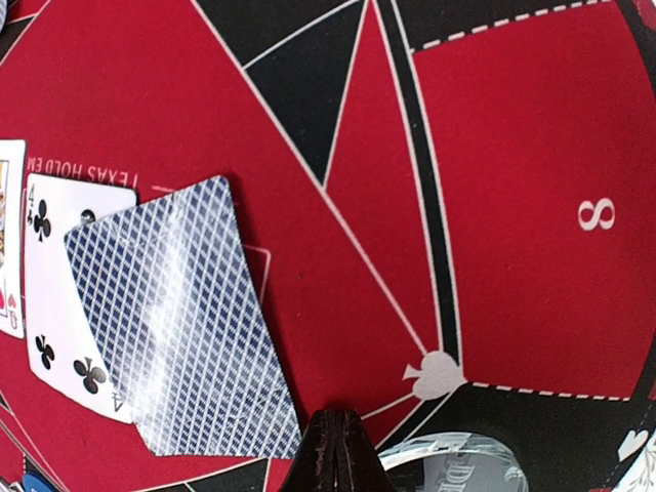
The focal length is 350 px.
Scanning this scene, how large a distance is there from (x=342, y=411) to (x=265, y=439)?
0.026 m

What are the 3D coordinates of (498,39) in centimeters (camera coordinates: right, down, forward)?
(4.6, -5.6, 7.6)

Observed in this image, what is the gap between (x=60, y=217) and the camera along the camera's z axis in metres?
0.094

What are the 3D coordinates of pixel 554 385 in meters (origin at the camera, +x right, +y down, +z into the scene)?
(0.067, 0.043, 0.084)

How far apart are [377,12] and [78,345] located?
0.145m

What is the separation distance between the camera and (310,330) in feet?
0.299

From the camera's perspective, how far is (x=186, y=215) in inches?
3.46

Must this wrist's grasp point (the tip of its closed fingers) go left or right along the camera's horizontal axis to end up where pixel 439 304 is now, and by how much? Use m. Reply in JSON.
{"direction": "right", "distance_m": 0.027}

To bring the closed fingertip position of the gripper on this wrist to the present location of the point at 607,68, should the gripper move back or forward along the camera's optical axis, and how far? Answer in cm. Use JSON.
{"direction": "back", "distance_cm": 2.1}

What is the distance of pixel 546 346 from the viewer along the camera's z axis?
0.274ft

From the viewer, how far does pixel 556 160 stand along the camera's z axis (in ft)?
0.256

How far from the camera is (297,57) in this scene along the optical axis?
0.275 feet

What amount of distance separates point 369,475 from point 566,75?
0.367 feet

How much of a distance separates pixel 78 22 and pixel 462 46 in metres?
0.136

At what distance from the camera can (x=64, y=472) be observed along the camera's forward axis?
118mm

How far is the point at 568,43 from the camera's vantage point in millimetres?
73

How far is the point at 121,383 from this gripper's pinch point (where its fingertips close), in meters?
0.071

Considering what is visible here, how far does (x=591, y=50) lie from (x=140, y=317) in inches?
6.17

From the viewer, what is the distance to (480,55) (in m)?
0.078

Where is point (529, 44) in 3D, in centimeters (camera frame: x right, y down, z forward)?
(5.5, -5.5, 7.5)

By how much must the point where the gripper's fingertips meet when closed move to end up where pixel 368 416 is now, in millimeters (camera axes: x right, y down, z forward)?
(10, -3, -2)

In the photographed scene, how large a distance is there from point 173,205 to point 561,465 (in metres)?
0.152
